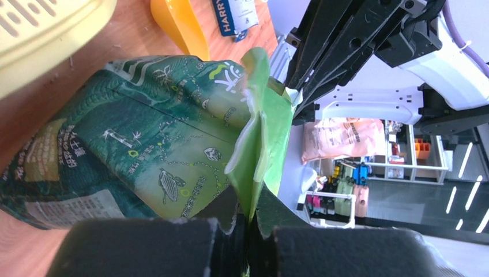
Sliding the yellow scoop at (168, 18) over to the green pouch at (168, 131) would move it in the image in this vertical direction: down.
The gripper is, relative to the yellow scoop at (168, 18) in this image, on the right.
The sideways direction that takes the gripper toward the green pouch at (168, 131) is left.
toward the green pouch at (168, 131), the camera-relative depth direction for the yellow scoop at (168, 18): closer
